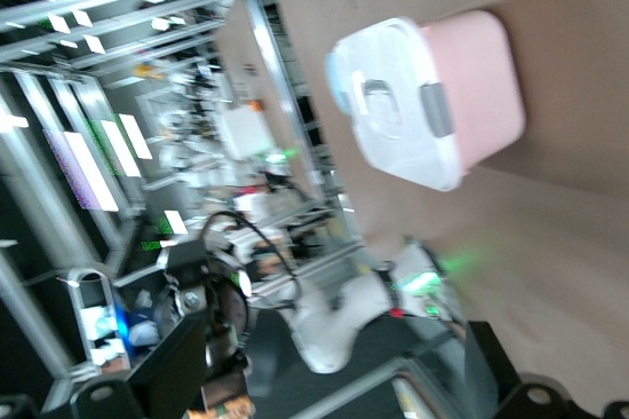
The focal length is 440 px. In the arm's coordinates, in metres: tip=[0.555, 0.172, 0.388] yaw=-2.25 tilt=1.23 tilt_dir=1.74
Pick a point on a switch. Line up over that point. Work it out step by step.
Switch: at (223, 408)
Going straight down, the gripper lands: right of the picture
Error right in the picture ~ -0.063 m
Error up in the picture ~ -0.229 m
Picture right, in the arm's axes = (cos(yaw), sin(yaw)) = (cos(-2.25), sin(-2.25)) = (-0.628, -0.778)
Picture up, in the arm's axes = (-sin(yaw), cos(yaw)) = (0.778, -0.628)
Move = error right * picture right + error up * picture up = -0.063 * (-0.628, -0.778) + (-0.229) * (0.778, -0.628) = (-0.139, 0.193) m
New position = tip + move = (0.555, 0.172) + (-0.139, 0.193) = (0.416, 0.365) m
Length of the move = sqrt((-0.139)**2 + 0.193**2) = 0.238 m
Lined up already (within 0.02 m)? 0.238 >= 0.02, so no
